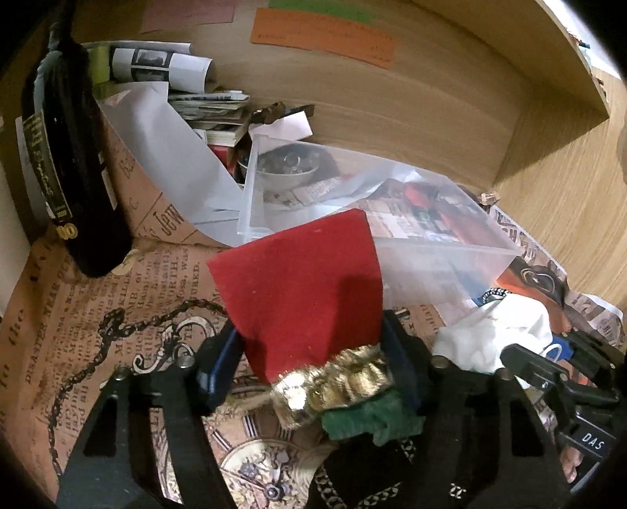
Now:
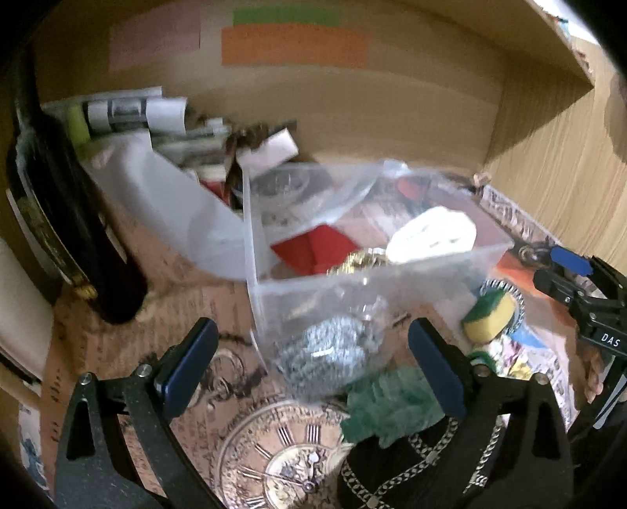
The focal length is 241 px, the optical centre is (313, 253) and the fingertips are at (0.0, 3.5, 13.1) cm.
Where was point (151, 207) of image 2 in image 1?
[152, 157]
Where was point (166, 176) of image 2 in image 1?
[175, 129]
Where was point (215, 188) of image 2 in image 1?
[222, 154]
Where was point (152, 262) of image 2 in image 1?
[141, 215]
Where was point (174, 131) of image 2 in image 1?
[192, 90]
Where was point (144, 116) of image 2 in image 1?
[167, 66]
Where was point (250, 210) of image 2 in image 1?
[254, 177]
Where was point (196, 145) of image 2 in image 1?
[212, 106]
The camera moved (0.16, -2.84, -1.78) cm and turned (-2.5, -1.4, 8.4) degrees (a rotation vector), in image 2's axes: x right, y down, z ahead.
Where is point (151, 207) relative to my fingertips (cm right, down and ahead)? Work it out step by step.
Same point in image 1: (152, 157)
Lens distortion: too large to triangulate
Estimated depth ≈ 18.8 cm
Right of the camera ≈ -15.4 cm
Down from the camera ≈ -4.3 cm
Offset = (right, down, depth) - fingertips = (-15.4, -4.3, 18.8) - (0.0, 3.5, 13.1) = (-15.4, -7.8, 5.7) cm
Between the fingers? no
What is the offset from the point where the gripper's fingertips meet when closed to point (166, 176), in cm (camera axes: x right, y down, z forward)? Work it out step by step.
Same point in image 1: (175, 129)
Lens distortion: too large to triangulate
Estimated depth ≈ 19.3 cm
Right of the camera ≈ -14.2 cm
Down from the camera ≈ -7.4 cm
Offset = (right, down, depth) - fingertips = (-14.2, -7.4, 19.3) - (0.0, 3.5, 13.1) = (-14.2, -10.9, 6.2) cm
Between the fingers? no
